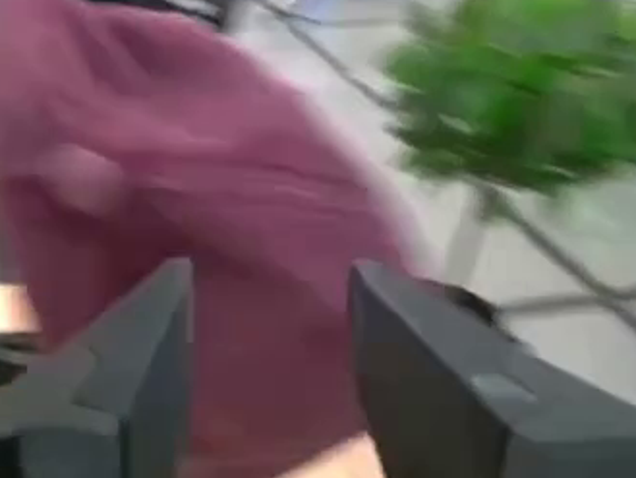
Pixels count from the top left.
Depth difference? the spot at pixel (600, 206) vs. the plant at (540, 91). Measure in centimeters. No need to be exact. 247 cm
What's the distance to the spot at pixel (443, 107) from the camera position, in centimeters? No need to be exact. 46 cm
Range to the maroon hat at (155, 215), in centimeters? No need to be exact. 15 cm
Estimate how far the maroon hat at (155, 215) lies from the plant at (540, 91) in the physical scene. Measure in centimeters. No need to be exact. 35 cm
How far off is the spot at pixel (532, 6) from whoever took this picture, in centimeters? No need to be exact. 46 cm
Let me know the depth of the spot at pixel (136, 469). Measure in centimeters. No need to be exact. 6 cm
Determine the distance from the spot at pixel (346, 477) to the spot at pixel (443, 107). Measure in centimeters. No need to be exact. 35 cm
